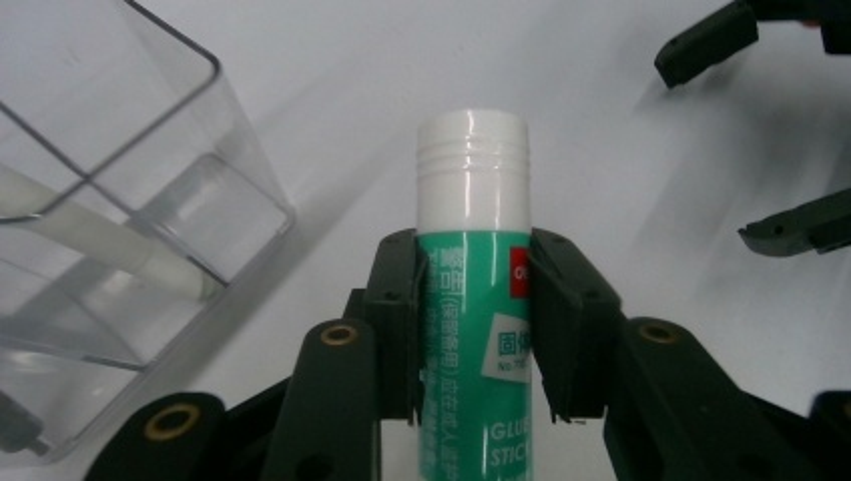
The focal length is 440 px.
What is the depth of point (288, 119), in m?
0.214
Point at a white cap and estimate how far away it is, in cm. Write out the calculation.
Location: (474, 141)
Edges: (473, 111), (473, 229)
Span in pixels = 229 - 111 = 118 px
Physical span ≈ 2.2 cm
Distance from the camera = focal length * physical span / span in pixels = 440 * 2.2 / 118 = 8.2 cm
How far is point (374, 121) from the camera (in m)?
0.215
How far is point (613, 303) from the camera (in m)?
0.067
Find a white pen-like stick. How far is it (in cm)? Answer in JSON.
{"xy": [73, 225], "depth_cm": 10.3}
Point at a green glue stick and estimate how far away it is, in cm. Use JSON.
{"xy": [474, 225], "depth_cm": 7.8}
